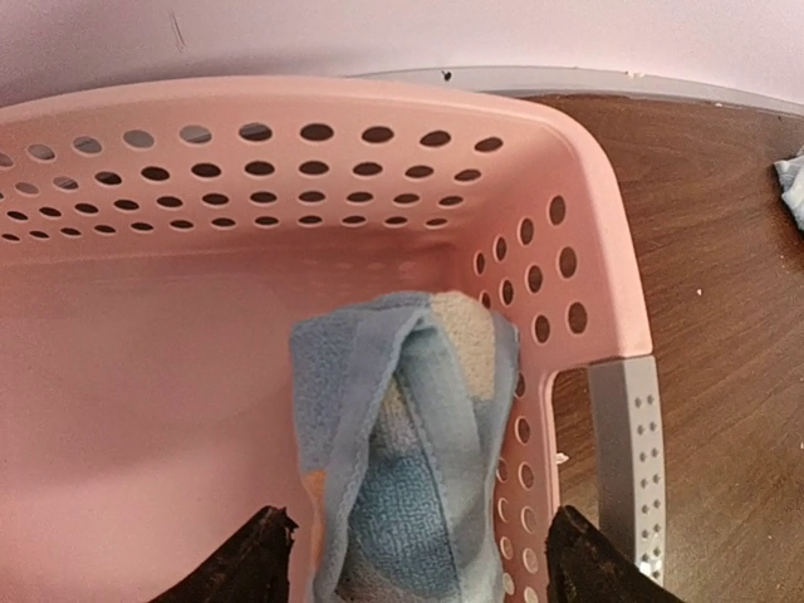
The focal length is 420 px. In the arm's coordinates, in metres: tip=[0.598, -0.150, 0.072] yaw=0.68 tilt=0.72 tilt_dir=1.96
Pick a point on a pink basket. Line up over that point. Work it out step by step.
Pink basket: at (163, 314)
Going straight down, the gripper lands at: (417, 533)
Offset right in the picture ≈ -0.083 m
Offset up in the picture ≈ 0.062 m
Picture right, in the arm's axes = (cos(yaw), sin(yaw)) = (cos(0.68), sin(0.68)) = (0.778, 0.629)
Picture up, in the arm's axes = (-sin(yaw), cos(yaw)) = (-0.629, 0.778)
Move = offset right · picture right + offset up · picture up = -0.083 · (0.778, 0.629) + 0.062 · (-0.629, 0.778) = (-0.104, -0.004) m
New position = tip + move = (0.598, -0.150) + (-0.104, -0.004) = (0.494, -0.154) m
Length of the move = √((-0.104)² + (-0.004)²) = 0.104 m
Lined up before the move (within 0.02 m)? 0.104 ≥ 0.02, so no
